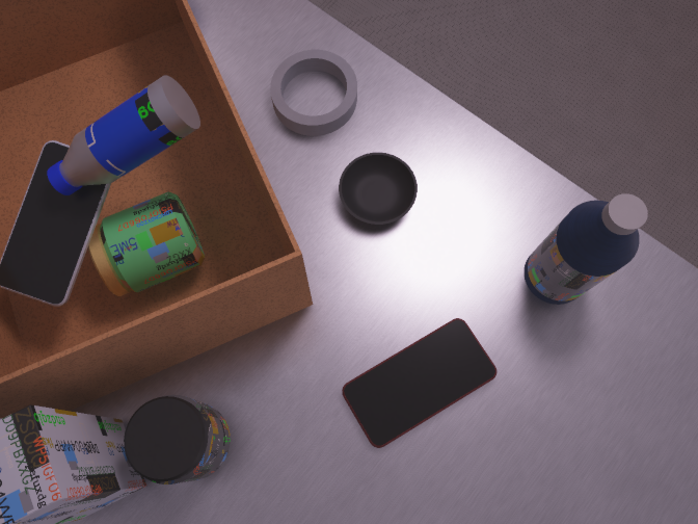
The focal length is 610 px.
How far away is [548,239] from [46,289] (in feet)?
1.560

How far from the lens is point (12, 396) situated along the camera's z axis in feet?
1.614

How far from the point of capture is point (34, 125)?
705 millimetres

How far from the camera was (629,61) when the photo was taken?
1.692 meters

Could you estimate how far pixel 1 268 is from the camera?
565mm

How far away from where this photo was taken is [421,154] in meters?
0.699

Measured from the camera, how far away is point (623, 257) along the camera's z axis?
524mm

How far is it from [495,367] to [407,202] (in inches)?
7.68

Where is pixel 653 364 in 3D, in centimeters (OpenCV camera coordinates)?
(30.5, 10.3, 62.9)

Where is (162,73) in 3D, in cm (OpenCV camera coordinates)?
(-22.5, -22.7, 72.7)

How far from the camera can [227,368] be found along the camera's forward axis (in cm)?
62.5

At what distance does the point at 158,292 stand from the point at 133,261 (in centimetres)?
7.5

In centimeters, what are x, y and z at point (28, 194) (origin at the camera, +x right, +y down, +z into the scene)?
(-30.5, -6.4, 57.0)

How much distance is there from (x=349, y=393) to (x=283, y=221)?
209mm

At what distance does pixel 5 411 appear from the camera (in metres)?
0.519

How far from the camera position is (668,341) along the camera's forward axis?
2.089 ft
